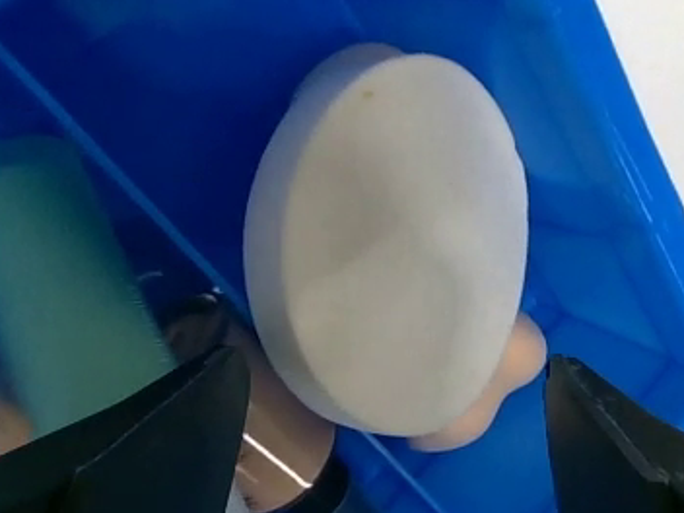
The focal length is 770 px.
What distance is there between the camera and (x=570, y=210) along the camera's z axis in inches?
7.93

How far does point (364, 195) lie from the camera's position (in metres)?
0.161

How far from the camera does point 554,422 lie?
5.17 inches

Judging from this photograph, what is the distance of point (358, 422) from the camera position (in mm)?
169

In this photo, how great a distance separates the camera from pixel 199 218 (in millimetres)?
212

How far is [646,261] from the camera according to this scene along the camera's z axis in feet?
0.618

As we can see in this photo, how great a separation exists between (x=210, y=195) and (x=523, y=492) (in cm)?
12.3

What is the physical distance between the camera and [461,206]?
171 mm

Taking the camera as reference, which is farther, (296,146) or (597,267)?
(597,267)

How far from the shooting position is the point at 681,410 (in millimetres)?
208

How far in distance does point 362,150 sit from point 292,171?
0.051 ft

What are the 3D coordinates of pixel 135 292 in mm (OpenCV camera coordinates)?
(-44, 8, 169)

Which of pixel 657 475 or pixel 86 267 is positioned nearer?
pixel 657 475

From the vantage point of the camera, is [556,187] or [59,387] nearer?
[59,387]

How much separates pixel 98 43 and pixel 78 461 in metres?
0.127

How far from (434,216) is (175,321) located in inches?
3.06

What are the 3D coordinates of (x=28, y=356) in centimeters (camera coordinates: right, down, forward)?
(-6.1, 2.0, 15.7)

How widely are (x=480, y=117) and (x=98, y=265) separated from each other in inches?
3.54

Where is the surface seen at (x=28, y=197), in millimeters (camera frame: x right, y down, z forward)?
(-63, -12, 163)

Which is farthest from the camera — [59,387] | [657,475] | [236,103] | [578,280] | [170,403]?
[578,280]

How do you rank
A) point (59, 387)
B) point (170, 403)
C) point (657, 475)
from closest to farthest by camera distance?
point (657, 475) → point (170, 403) → point (59, 387)

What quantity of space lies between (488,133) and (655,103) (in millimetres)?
138

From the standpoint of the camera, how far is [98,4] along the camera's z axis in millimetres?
188
